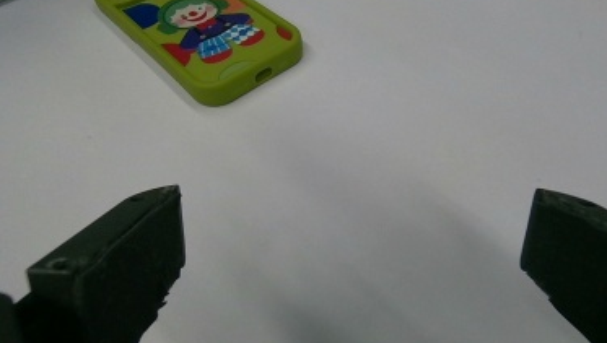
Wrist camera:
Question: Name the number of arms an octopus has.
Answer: An octopus has eight arms.

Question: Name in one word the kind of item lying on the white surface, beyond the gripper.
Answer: Case

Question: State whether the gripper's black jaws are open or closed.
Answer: The jaws are open, with a wide gap between them.

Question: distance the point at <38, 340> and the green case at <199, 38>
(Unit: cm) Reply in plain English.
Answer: They're about 19.1 cm apart.

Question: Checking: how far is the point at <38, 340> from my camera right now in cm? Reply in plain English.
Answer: Depth: 5.6 cm.

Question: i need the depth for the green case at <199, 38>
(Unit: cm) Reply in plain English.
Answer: About 21.4 cm from the camera.

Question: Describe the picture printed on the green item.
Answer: It shows a smiling clown with green hair and a red nose.

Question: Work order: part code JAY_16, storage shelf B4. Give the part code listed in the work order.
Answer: The part code is JAY_16.

